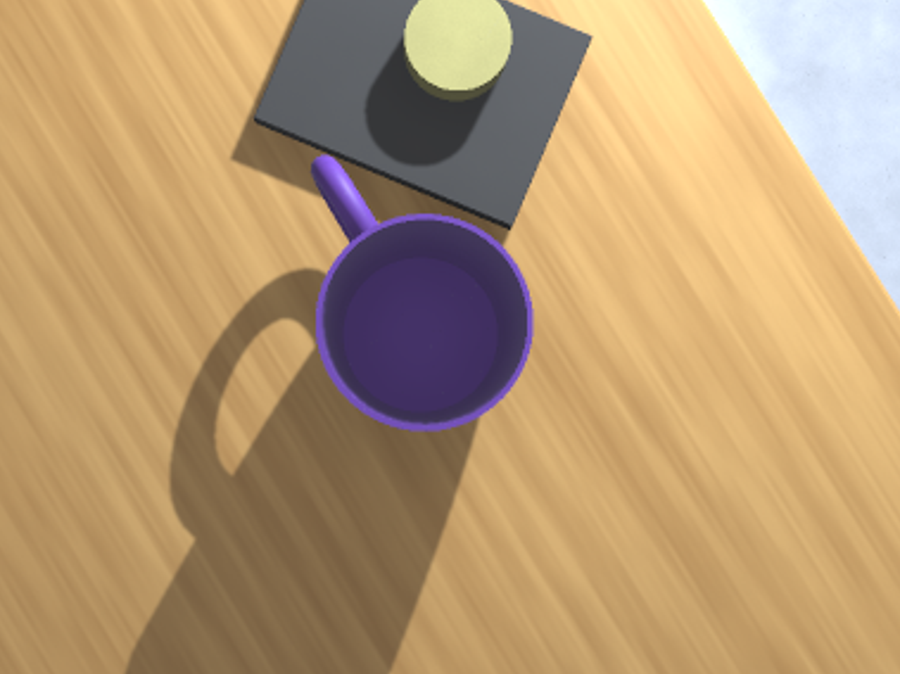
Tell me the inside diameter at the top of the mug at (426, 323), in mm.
69
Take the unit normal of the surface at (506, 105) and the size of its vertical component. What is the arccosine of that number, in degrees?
0
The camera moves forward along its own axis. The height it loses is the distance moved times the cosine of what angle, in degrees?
4
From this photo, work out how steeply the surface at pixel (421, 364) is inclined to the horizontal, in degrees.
0
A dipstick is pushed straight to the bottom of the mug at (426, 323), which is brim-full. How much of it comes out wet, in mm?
63
